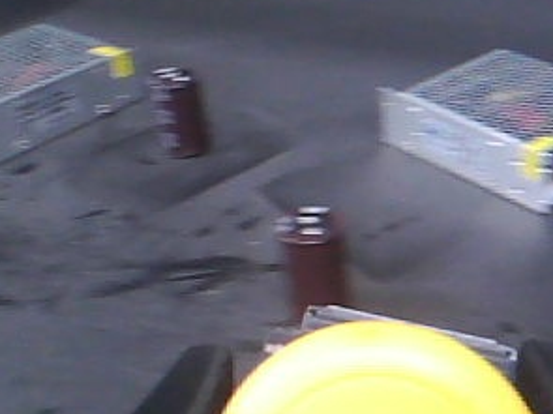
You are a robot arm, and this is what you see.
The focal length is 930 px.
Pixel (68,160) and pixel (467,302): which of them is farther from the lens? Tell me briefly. Pixel (68,160) lies farther out.
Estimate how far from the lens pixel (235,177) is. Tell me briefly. Approximately 0.572 meters.
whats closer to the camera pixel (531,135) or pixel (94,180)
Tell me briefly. Pixel (531,135) is the nearer one.
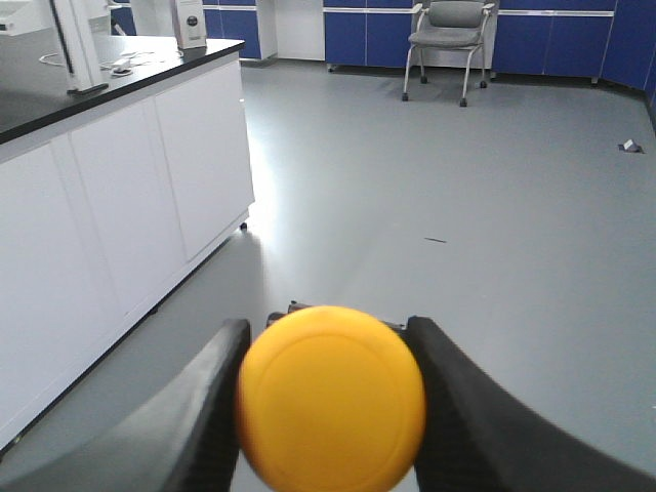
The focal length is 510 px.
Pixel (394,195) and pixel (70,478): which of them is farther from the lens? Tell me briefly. Pixel (394,195) lies farther out.
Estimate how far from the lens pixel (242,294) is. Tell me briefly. Approximately 1.862 meters.
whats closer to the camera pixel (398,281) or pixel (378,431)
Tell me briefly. Pixel (378,431) is the nearer one.
